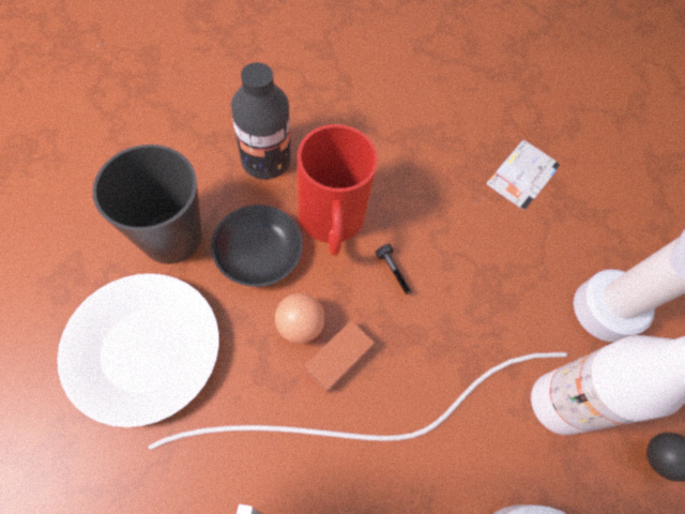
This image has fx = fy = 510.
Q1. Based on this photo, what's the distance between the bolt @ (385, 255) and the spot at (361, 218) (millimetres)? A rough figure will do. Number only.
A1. 47

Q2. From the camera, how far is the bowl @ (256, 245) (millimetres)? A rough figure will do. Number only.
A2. 545

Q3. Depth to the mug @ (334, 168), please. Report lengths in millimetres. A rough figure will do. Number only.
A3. 553

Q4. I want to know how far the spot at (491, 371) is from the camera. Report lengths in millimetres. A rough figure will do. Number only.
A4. 508

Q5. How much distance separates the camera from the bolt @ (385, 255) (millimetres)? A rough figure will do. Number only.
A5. 542

